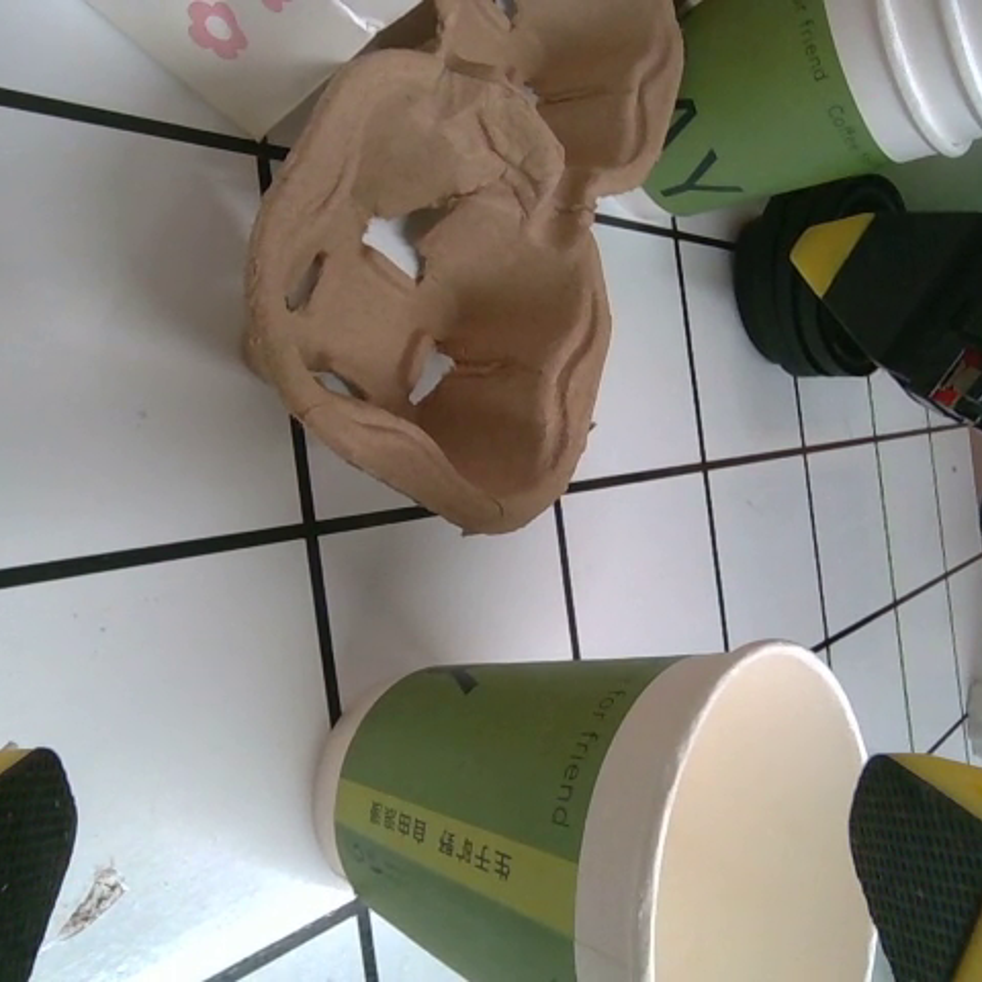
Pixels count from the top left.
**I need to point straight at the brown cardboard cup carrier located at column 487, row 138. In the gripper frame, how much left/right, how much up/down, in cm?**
right: 0.8, then up: 6.2

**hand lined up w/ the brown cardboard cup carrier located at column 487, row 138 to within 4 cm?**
nope

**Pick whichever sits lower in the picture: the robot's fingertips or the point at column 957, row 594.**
the robot's fingertips

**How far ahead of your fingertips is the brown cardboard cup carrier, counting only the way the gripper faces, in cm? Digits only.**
16.5

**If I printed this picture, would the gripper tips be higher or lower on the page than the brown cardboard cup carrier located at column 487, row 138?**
lower

